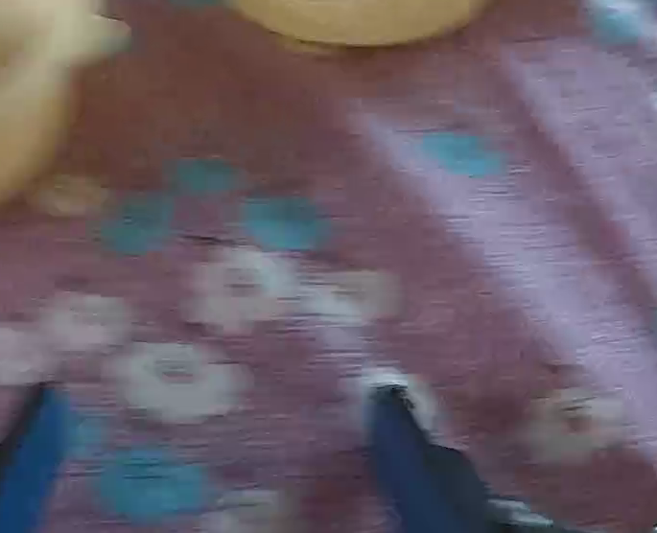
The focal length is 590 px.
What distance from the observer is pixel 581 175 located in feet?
0.580

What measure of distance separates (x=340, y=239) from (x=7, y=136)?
9.4 cm

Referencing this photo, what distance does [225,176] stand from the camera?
0.173 meters

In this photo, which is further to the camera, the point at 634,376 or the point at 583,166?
the point at 583,166

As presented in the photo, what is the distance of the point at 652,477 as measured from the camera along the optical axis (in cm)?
12.3

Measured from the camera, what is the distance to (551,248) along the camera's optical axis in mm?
160

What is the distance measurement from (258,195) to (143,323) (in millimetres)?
51

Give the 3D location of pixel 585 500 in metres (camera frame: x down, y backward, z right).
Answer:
(0.054, -0.122, 0.063)

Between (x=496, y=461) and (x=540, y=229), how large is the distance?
0.069m

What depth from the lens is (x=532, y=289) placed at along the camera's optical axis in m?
0.153

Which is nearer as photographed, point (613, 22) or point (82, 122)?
point (82, 122)

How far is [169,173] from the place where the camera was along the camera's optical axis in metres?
0.174

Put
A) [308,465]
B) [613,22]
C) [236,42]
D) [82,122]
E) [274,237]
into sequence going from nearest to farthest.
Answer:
[308,465]
[274,237]
[82,122]
[236,42]
[613,22]

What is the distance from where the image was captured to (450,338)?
14.5cm

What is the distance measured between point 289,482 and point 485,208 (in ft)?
0.308

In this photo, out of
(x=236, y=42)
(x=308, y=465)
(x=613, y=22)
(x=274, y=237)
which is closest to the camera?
(x=308, y=465)

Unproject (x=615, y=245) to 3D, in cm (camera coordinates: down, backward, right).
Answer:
(-0.5, -16.2, 8.7)

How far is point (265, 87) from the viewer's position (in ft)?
0.637

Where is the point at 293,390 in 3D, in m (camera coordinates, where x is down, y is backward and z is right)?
(0.029, -0.137, -0.008)

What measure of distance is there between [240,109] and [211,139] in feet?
0.053

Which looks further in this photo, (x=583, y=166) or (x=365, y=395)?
(x=583, y=166)

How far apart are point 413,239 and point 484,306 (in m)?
0.027

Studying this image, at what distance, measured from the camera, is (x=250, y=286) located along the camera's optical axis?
0.152m
